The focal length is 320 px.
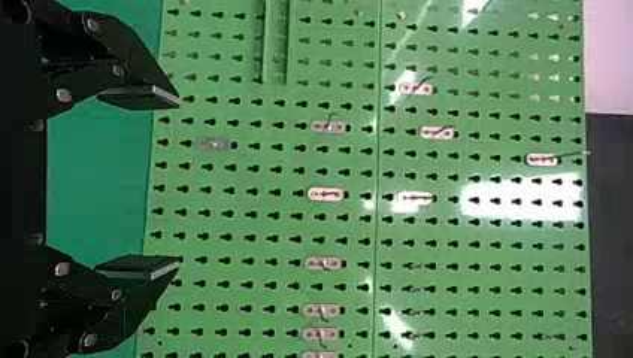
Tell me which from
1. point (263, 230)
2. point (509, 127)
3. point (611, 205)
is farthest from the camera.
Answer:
point (611, 205)

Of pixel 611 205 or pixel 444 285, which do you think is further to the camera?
pixel 611 205

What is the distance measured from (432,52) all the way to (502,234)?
1.620ft

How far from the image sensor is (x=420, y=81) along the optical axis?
81.7 cm

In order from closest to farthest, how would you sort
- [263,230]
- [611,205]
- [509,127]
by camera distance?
[263,230], [509,127], [611,205]

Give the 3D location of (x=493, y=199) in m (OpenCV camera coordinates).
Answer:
(0.448, 0.045, 0.809)

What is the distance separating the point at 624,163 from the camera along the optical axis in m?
0.905

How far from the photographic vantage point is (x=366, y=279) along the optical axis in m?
0.776

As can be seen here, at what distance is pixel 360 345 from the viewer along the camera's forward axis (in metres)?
0.766

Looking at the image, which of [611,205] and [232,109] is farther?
[611,205]

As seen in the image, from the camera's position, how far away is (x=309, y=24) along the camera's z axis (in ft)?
2.647

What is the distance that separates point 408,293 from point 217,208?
50.4 centimetres

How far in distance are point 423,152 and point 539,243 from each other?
14.83 inches

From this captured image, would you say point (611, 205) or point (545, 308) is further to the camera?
point (611, 205)

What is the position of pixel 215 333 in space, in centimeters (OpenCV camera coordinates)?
(-23.6, 36.0, 75.7)

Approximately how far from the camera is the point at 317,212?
2.559 feet

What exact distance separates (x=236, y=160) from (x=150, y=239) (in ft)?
0.903

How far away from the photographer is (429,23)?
0.826m

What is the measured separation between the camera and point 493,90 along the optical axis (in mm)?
825

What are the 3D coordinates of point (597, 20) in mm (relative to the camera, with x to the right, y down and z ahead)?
(842, -481, 956)

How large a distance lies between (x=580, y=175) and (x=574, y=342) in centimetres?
41.8

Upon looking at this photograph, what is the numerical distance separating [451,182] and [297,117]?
16.40 inches

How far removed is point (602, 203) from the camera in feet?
2.944
